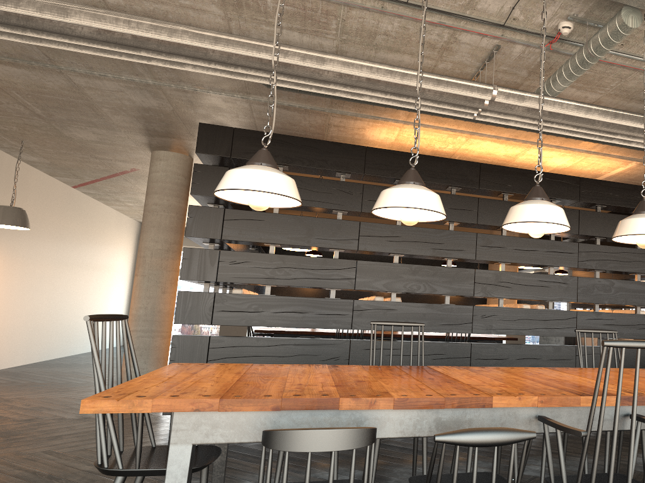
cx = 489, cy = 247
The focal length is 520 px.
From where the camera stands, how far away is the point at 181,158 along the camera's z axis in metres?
7.09

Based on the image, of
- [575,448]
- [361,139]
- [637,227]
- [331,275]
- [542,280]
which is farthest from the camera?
[361,139]

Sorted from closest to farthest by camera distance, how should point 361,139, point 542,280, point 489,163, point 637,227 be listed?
point 637,227
point 542,280
point 361,139
point 489,163

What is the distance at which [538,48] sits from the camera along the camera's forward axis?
155 inches

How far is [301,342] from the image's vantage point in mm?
4884

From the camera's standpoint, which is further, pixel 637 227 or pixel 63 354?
pixel 63 354

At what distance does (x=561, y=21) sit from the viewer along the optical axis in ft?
11.7

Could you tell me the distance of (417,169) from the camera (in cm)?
544

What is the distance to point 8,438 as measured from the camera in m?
4.03

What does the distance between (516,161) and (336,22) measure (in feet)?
11.3

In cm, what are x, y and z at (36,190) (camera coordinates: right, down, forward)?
(-720, -90, 834)

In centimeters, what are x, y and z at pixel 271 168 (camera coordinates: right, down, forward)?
(-93, -34, 225)

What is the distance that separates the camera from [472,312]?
5.46m

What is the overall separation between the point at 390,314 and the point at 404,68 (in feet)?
8.12

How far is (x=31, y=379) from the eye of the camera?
6.98m

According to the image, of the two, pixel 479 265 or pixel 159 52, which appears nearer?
pixel 159 52

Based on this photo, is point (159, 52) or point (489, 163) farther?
point (489, 163)

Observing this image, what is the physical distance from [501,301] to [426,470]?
2847 mm

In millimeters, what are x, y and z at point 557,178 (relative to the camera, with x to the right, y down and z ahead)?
(784, -781, 5968)

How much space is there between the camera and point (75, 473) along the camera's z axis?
3297 millimetres

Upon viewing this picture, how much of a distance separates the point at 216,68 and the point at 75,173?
6737 millimetres

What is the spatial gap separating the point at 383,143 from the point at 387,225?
57.5 inches

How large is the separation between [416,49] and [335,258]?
7.05 ft
